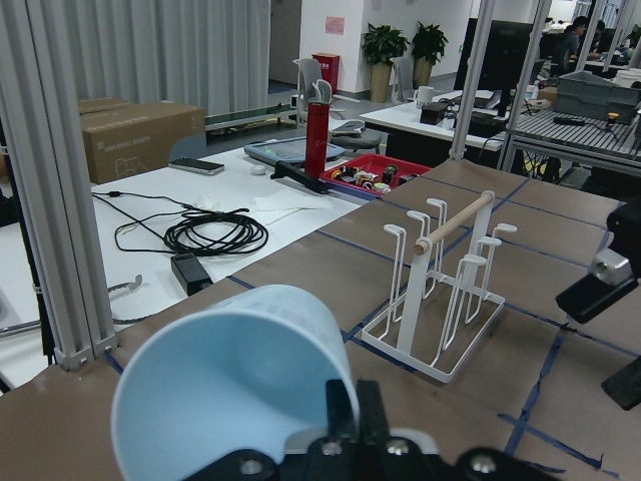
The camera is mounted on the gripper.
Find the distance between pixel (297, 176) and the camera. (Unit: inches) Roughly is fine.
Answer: The depth is 54 inches.
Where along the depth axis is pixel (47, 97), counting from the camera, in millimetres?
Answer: 433 millimetres, roughly.
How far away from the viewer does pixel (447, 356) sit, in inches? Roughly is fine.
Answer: I'd estimate 25 inches.
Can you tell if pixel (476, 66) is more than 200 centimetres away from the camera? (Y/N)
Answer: N
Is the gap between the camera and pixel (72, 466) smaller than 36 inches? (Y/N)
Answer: Y
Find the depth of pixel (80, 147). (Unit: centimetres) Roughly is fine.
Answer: Its depth is about 47 centimetres.
